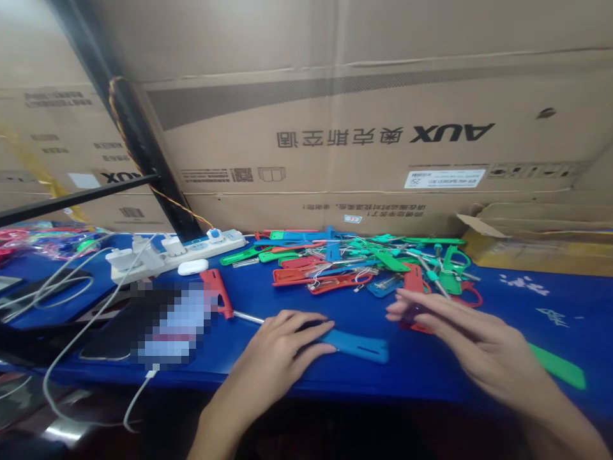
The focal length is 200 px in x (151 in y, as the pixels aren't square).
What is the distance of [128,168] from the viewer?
18.43 inches

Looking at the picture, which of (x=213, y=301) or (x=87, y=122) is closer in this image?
(x=213, y=301)

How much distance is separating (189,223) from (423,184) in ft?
1.97

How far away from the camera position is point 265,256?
1.502 feet

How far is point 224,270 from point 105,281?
254mm

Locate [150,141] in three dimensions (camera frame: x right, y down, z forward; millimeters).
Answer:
(-328, -244, 413)

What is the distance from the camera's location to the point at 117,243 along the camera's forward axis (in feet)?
1.91

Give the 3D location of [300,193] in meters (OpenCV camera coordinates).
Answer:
(-0.016, -0.112, 0.482)

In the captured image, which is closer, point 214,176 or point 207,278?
point 207,278

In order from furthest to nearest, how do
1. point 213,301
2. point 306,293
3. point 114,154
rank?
1. point 114,154
2. point 306,293
3. point 213,301

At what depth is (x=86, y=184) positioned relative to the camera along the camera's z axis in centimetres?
49.3

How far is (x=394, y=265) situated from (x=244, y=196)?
388 millimetres

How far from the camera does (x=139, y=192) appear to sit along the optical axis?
0.50 meters

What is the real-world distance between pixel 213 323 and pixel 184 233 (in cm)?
37.2

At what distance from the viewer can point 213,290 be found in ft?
1.18

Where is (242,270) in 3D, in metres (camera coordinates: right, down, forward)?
(-0.144, 0.119, 0.448)

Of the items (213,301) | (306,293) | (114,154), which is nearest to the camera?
(213,301)

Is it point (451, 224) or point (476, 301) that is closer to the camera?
point (476, 301)

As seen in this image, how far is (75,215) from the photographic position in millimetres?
568

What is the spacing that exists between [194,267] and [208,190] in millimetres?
242

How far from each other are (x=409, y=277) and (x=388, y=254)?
0.260 feet

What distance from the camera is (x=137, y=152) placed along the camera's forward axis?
0.41 m

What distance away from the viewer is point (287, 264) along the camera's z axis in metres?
0.43
